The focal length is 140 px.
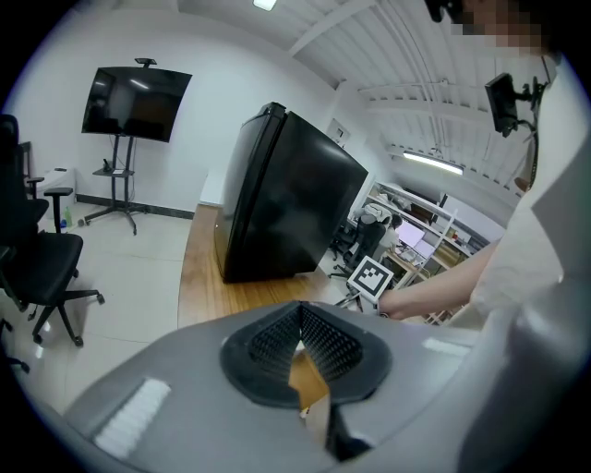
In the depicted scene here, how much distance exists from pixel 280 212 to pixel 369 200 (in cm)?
354.7

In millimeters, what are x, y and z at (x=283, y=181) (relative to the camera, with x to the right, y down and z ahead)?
(-32, -123, 311)

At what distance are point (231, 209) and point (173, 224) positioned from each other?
5.990 feet

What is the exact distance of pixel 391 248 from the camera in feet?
5.612

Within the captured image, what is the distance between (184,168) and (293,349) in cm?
205.0

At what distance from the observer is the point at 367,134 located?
2.182 metres

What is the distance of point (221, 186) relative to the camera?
3.693 feet

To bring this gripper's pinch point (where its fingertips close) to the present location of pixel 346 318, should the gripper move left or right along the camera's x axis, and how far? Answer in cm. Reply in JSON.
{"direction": "right", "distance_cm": 2.3}

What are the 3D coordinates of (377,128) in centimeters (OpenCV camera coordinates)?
(171.5, -226.1, 231.1)

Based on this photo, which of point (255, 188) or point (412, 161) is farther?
point (412, 161)

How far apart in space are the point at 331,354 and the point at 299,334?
0.037m

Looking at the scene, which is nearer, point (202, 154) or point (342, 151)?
point (342, 151)

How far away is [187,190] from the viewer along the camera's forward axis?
148.6cm

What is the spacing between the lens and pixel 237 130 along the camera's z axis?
139.6 centimetres

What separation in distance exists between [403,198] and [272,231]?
13.407ft

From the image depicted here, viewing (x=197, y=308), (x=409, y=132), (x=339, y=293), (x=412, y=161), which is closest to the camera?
(x=197, y=308)

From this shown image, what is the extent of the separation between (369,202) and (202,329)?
3827mm

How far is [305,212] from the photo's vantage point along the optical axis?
1.302ft

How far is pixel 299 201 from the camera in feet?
1.197

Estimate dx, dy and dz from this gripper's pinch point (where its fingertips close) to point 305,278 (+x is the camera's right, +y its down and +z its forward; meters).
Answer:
(0.028, 0.136, 0.472)

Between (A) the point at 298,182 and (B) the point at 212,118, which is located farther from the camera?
(B) the point at 212,118

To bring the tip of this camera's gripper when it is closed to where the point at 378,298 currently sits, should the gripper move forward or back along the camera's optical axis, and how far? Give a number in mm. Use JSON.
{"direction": "forward", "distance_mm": 108}

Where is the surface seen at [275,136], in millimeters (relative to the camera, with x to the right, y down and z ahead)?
(-43, -202, 250)

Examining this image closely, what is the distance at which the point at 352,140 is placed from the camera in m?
2.125

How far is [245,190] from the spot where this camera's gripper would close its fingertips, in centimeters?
26.2

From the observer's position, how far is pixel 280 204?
34.2cm

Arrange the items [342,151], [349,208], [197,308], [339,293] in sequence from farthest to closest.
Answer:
1. [339,293]
2. [349,208]
3. [342,151]
4. [197,308]
